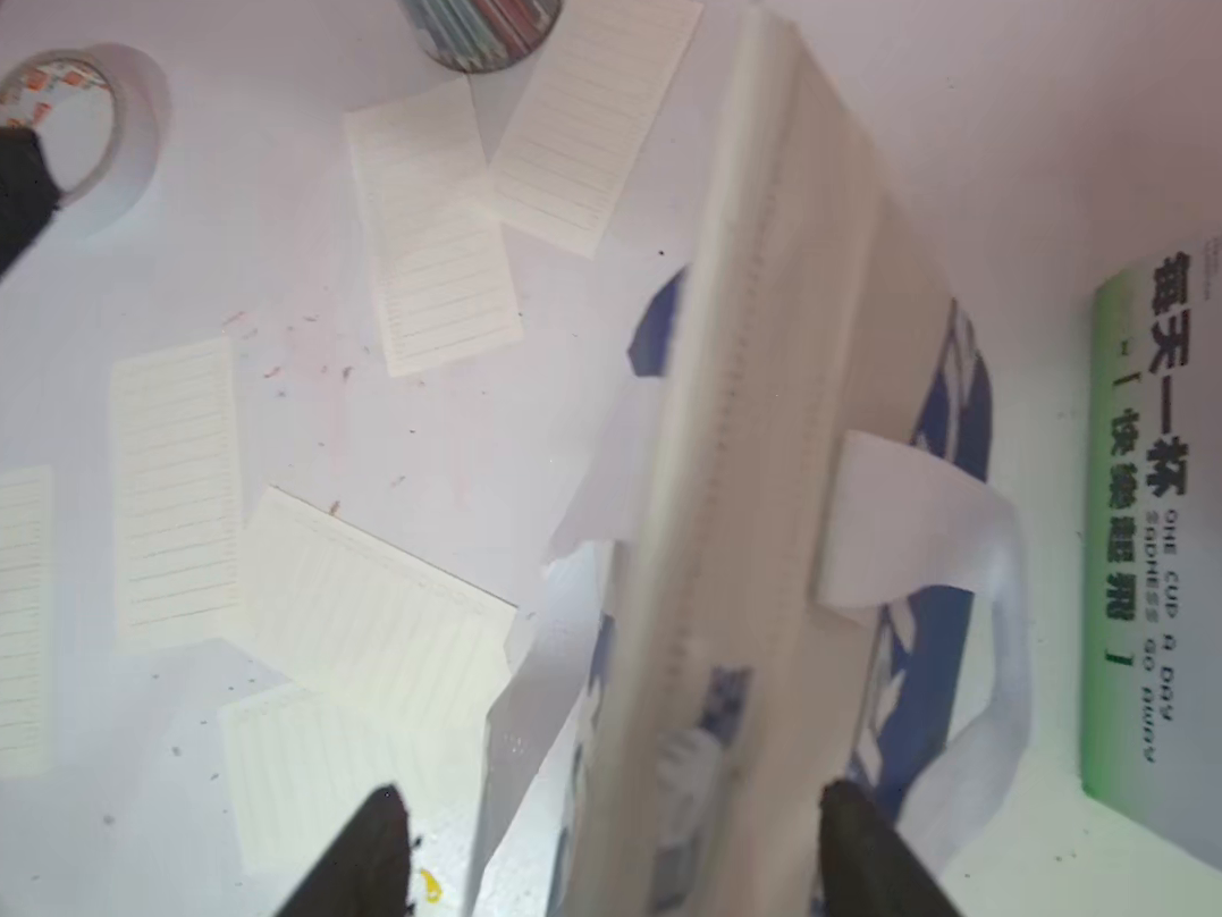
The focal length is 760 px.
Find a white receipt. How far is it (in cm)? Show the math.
Position in the image: (615, 49)
Opposite edges: (531, 80), (647, 132)
Apparent span = sqrt((647 - 531)**2 + (132 - 80)**2) = 127 px
Physical span ~ 6.9 cm
Distance = focal length * physical span / apparent span = 760 * 6.9 / 127 = 41.3 cm
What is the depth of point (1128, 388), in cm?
30.2
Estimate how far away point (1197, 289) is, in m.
0.268
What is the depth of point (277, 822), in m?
0.346
